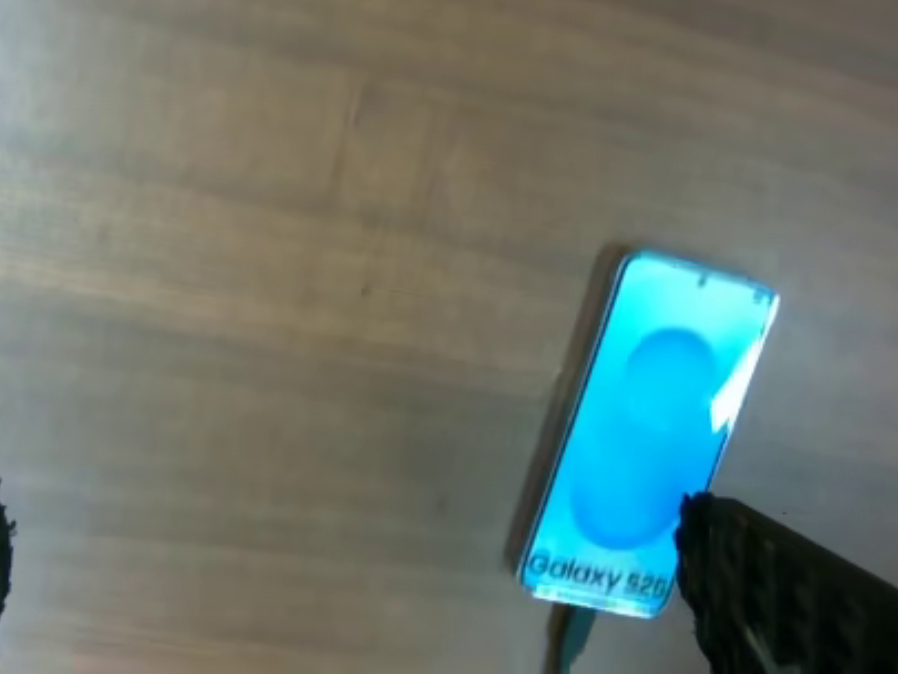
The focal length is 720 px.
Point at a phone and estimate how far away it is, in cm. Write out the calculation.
Position in the image: (690, 315)
Opposite edges: (577, 604), (704, 266)
Span in the image = √((704 - 577)² + (604 - 266)²) = 361 px
Actual span ≈ 14.8 cm
Depth = focal length · actual span / span in the image = 720 · 14.8 / 361 = 29.5 cm
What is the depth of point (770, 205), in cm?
29.3
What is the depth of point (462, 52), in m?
0.265
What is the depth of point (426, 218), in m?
0.272
